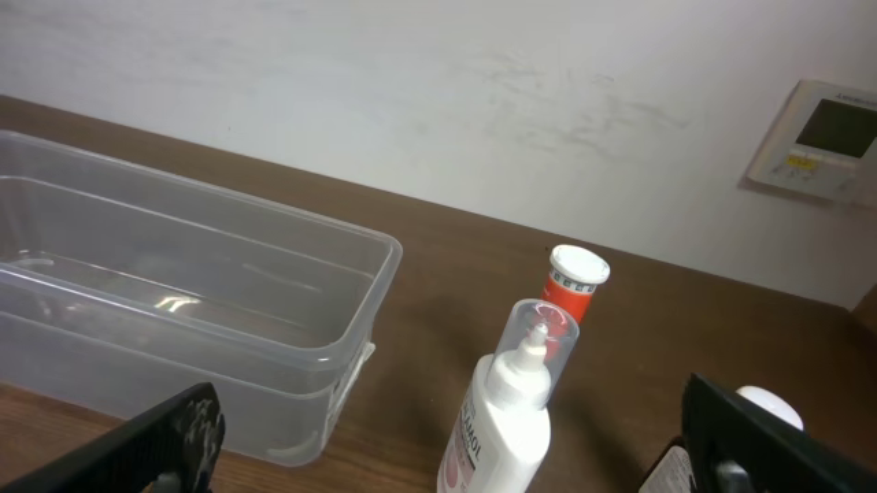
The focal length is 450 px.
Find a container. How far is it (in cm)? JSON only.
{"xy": [181, 282], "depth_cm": 35.5}
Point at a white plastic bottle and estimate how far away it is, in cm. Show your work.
Location: (500, 436)
Endpoints: (469, 388), (546, 416)
Apparent size = sqrt((546 - 469)**2 + (416 - 388)**2) = 82 px
Physical size ~ 3.8 cm
Depth = focal length * physical size / apparent size = 450 * 3.8 / 82 = 20.9 cm
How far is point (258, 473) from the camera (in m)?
0.25
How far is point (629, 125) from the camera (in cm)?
55.0
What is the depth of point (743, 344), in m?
0.48
